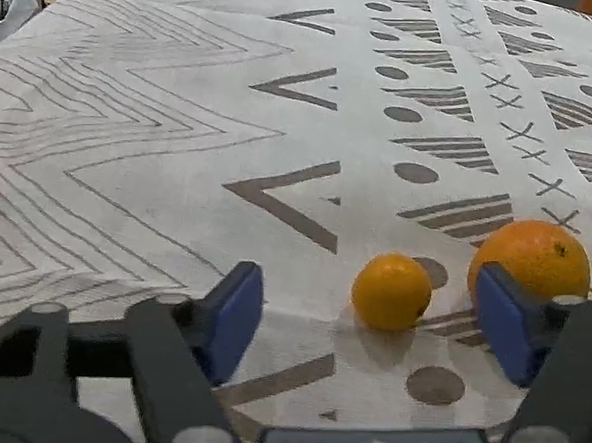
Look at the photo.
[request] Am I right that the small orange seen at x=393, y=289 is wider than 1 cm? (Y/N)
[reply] Y
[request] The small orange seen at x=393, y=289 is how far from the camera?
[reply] Seen from the camera, the small orange seen at x=393, y=289 lies at a depth of 6.7 in.
